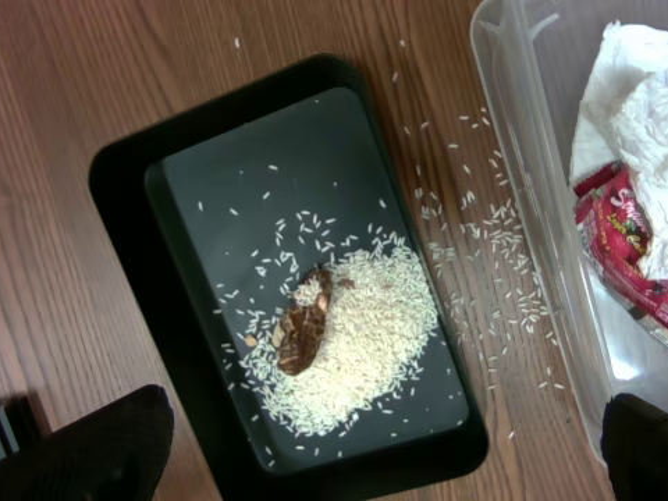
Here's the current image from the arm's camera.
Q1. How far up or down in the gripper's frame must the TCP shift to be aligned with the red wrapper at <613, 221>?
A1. Down 30 mm.

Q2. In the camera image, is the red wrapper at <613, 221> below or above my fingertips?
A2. Above.

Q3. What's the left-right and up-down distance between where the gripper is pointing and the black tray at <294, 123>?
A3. Left 64 mm; up 17 mm.

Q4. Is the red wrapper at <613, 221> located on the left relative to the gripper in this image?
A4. No.

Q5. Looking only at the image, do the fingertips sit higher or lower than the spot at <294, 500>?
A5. Higher.

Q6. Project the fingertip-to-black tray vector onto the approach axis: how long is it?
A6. 236 mm.

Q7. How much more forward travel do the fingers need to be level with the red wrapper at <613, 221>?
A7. 181 mm.

